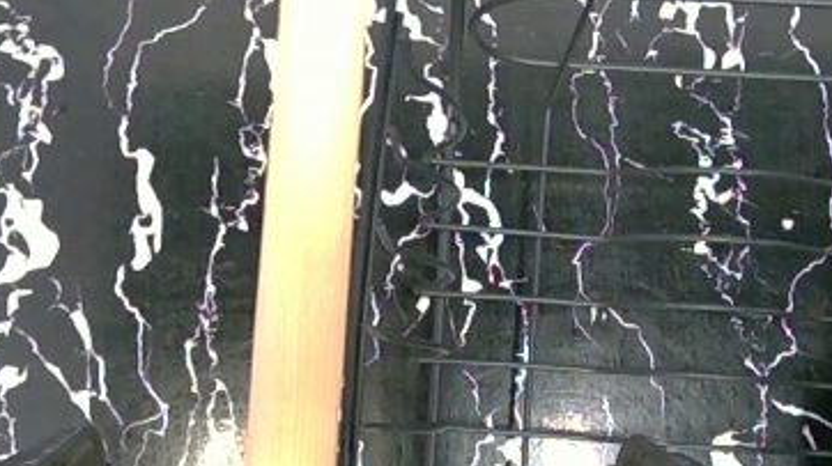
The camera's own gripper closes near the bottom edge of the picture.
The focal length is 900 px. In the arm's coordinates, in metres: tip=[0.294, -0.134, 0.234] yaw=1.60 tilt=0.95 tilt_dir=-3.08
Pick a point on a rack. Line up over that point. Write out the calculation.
Rack: at (640, 171)
Where the gripper would land: (392, 425)
Gap right in the picture ~ 0.101 m
Gap up in the picture ~ 0.106 m
Picture right, in the arm's axes = (cos(yaw), sin(yaw)) = (cos(1.60), sin(1.60)) = (-0.029, 1.000)
Picture up, in the arm's axes = (-sin(yaw), cos(yaw)) = (-1.000, -0.029)
Move = gap right * picture right + gap up * picture up = 0.101 * (-0.029, 1.000) + 0.106 * (-1.000, -0.029) = (-0.109, 0.098) m
New position = tip + move = (0.294, -0.134) + (-0.109, 0.098) = (0.185, -0.036) m
Length of the move = sqrt((-0.109)**2 + 0.098**2) = 0.147 m
Lined up already (within 0.02 m)? 0.147 >= 0.02, so no
